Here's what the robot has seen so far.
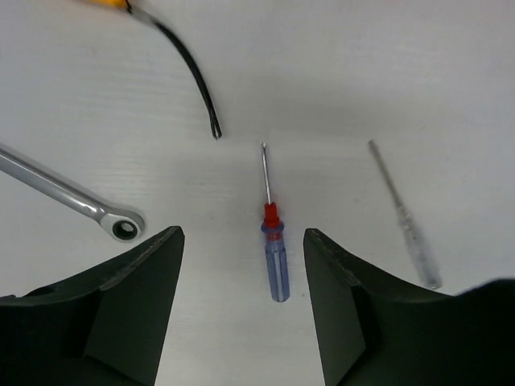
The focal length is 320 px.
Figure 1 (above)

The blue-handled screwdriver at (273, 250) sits 9.0cm from the gripper's fingertips.
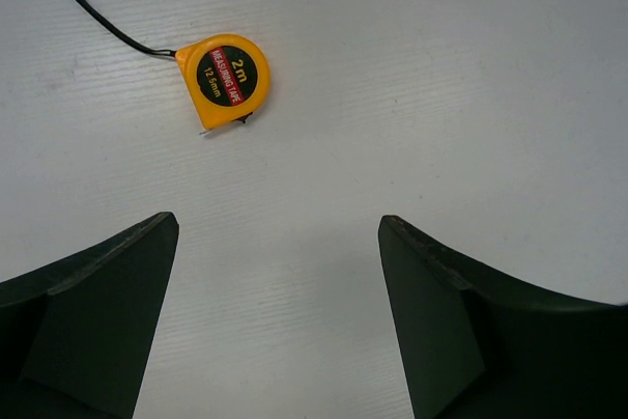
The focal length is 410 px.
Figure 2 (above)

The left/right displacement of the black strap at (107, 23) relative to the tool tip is 12.1cm to the left.
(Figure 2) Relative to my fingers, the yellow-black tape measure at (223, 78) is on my left.
